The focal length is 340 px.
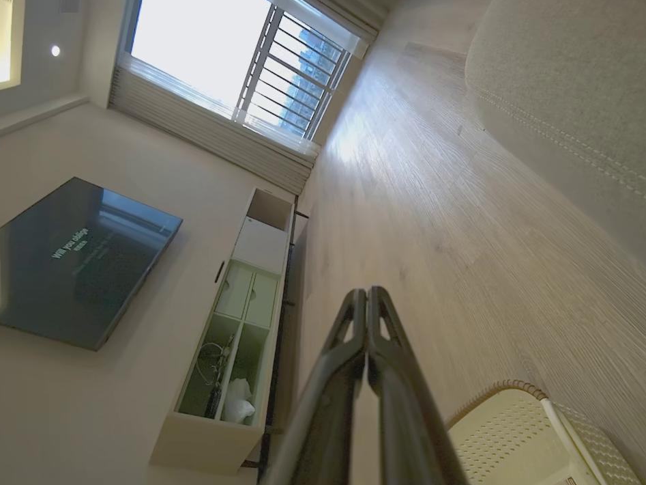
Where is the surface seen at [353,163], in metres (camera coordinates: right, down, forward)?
(0.196, -0.497, 2.121)

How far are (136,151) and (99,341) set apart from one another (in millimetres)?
2029

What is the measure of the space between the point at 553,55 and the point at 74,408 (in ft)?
6.052

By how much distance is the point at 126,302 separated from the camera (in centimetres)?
180.7

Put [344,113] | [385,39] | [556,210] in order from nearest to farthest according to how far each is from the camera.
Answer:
[556,210], [385,39], [344,113]

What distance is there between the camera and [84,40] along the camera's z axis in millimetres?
3165

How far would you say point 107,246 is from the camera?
2.028 m

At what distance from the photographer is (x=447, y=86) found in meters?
1.234

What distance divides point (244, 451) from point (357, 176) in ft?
4.660

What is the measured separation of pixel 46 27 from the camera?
2.796 meters

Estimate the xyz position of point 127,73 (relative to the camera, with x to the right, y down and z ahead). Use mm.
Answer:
(-1803, -1566, 3298)

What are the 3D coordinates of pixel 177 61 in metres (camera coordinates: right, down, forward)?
(-1.404, -1.756, 3.409)

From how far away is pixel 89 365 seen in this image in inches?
61.93

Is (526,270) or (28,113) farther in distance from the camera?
(28,113)

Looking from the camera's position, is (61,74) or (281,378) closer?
(281,378)

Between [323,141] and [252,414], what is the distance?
9.361ft

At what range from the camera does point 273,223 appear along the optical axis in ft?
8.285

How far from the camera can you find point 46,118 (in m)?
2.929

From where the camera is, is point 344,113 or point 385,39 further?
point 344,113

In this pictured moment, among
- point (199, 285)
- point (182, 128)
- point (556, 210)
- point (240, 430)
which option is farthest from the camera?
point (182, 128)

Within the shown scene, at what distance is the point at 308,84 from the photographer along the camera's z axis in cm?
346.9

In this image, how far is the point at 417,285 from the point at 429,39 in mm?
1358

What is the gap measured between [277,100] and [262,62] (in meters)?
0.366
